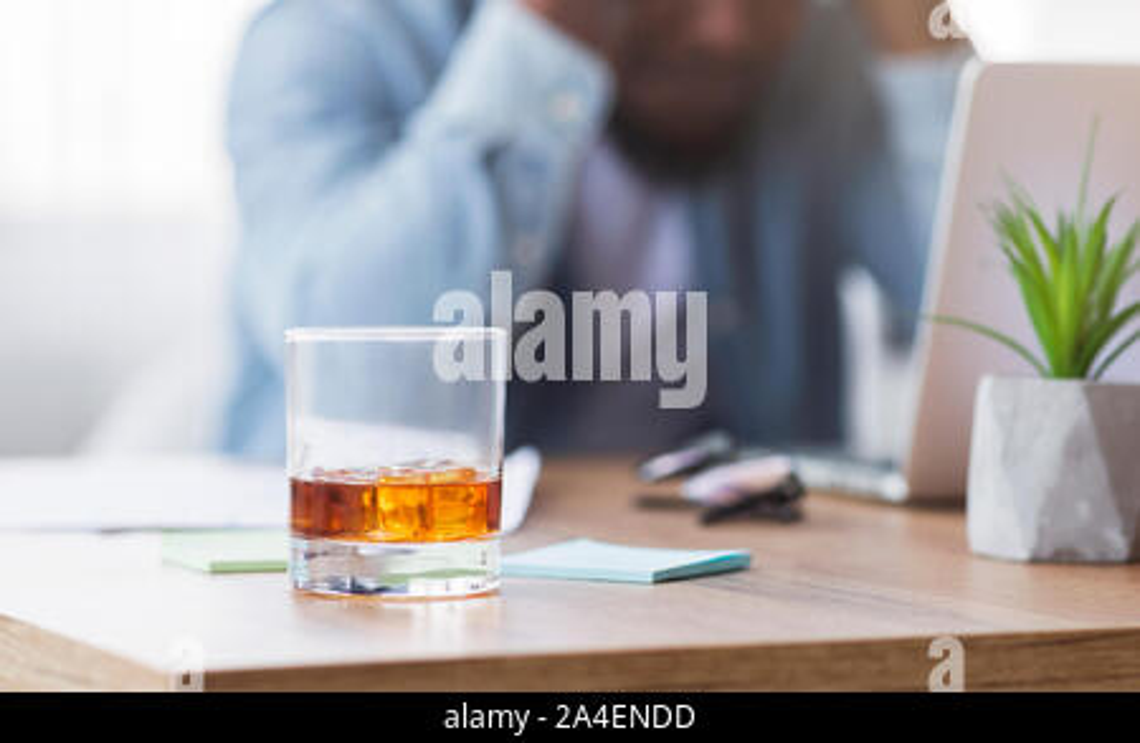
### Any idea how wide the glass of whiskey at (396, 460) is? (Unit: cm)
7.1 cm

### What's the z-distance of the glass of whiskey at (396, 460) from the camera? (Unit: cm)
83.2 cm

